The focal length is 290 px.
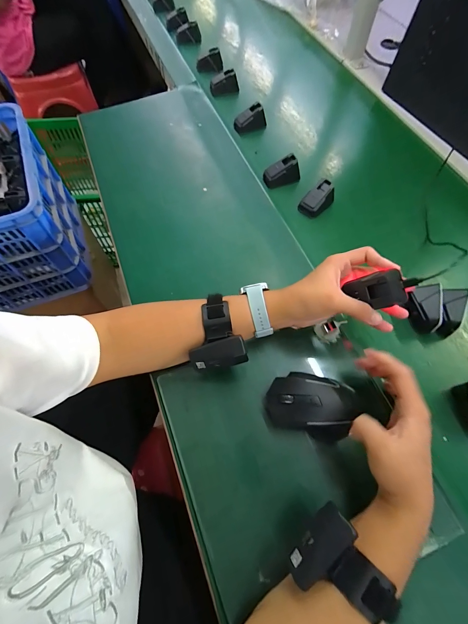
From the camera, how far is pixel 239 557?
1.206 ft

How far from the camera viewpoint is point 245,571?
0.348 meters

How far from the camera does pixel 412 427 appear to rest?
293 mm

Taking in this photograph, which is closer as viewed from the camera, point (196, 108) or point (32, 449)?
point (32, 449)

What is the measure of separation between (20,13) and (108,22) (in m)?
0.351

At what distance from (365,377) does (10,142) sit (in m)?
1.001

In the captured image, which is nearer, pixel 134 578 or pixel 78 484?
pixel 134 578

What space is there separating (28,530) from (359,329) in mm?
473

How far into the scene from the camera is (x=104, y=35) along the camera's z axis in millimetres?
1321

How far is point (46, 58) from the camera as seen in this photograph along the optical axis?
4.203 feet

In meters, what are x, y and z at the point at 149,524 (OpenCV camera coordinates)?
(-0.141, 0.355, 0.488)

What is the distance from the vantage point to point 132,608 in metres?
0.294

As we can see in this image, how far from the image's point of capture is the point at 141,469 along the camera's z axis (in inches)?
23.43

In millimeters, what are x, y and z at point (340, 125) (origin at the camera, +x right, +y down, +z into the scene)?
(301, -524, 821)

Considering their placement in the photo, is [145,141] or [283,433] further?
[145,141]

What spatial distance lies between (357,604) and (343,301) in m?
0.276

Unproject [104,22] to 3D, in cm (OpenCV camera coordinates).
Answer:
(-56.8, -126.7, 127.5)

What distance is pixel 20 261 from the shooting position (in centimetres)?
70.1

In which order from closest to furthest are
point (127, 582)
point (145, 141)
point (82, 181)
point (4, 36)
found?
1. point (127, 582)
2. point (145, 141)
3. point (4, 36)
4. point (82, 181)

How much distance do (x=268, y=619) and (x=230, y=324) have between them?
28.7 centimetres

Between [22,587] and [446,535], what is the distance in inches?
16.44

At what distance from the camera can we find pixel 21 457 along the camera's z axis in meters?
0.271

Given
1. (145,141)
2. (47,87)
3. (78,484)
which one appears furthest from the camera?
(47,87)
